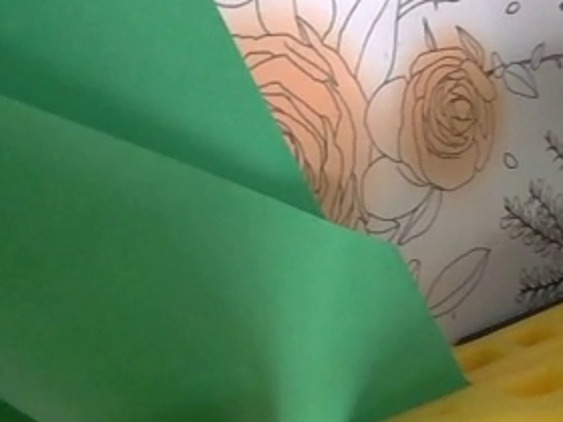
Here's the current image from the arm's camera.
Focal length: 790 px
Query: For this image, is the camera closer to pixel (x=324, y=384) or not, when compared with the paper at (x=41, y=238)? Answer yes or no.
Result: no
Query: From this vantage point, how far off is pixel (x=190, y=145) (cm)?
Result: roughly 10.3 cm
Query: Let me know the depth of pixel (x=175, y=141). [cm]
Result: roughly 10.2 cm
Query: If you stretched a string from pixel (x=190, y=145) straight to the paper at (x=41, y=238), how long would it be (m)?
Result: roughly 0.027 m
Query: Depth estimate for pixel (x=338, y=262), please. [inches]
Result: roughly 4.2 in
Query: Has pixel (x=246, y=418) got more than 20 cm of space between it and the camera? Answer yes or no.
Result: no
